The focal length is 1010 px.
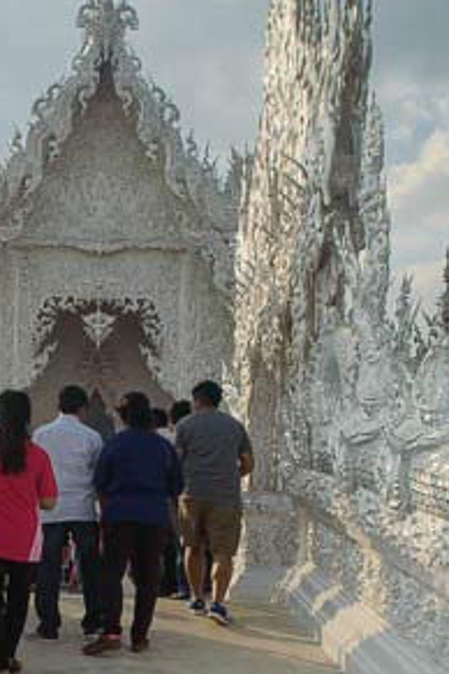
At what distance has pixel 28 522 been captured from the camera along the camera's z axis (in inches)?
147

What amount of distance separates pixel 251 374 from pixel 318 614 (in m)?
3.16

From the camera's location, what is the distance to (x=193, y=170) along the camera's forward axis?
9.54 metres

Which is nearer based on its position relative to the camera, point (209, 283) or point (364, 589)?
point (364, 589)

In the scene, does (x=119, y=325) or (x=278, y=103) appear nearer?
(x=278, y=103)

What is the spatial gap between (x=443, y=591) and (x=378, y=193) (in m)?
3.59

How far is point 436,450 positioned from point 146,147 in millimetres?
6595

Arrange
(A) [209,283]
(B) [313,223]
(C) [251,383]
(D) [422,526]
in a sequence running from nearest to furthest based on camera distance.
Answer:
1. (D) [422,526]
2. (B) [313,223]
3. (C) [251,383]
4. (A) [209,283]

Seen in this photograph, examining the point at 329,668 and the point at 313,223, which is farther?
the point at 313,223

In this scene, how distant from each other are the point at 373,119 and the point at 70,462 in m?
3.04

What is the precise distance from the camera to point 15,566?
3763 mm

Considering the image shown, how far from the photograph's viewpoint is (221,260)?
9.51m

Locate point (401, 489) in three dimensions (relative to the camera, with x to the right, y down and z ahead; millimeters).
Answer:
(652, 569, 3790)

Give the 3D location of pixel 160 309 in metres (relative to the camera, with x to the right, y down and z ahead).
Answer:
(-0.61, -0.26, 9.72)

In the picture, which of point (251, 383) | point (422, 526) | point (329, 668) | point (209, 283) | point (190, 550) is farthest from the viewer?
point (209, 283)

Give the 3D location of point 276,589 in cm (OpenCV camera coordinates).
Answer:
(34, 164, 652)

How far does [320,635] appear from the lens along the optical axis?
5.04 meters

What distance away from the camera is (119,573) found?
473 cm

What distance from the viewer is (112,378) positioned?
11.5 meters

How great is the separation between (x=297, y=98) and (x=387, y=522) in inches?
163

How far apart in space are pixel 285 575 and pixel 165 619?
1.42 metres

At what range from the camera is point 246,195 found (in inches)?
341

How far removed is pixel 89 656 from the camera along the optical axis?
444 centimetres
